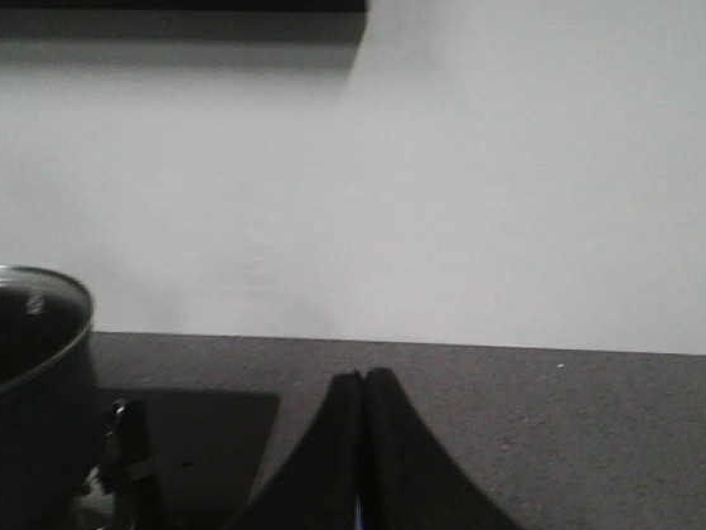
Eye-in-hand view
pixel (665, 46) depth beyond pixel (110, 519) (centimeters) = 11
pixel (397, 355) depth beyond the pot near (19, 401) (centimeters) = 29
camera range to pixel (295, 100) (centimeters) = 52
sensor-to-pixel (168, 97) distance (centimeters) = 53
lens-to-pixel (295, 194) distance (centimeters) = 56
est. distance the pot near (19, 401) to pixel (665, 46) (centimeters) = 52
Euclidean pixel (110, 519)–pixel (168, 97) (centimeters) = 33
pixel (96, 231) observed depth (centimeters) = 58
